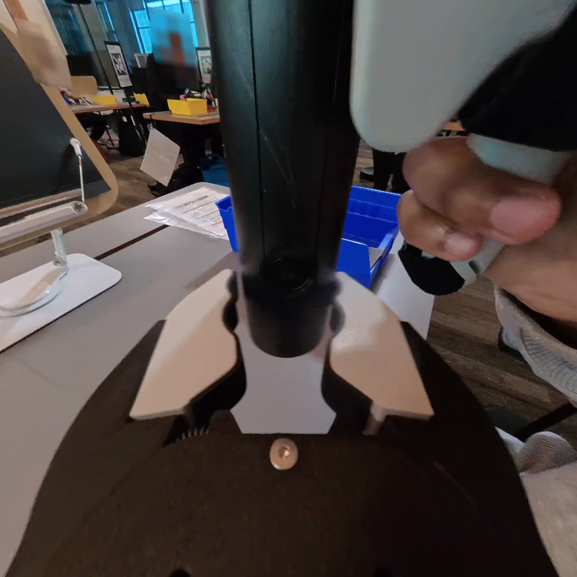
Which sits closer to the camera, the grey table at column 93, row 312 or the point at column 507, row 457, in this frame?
point at column 507, row 457
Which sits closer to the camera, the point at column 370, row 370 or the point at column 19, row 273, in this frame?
point at column 370, row 370
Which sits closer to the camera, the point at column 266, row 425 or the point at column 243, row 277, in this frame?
point at column 243, row 277
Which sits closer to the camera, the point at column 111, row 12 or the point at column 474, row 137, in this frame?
point at column 474, row 137
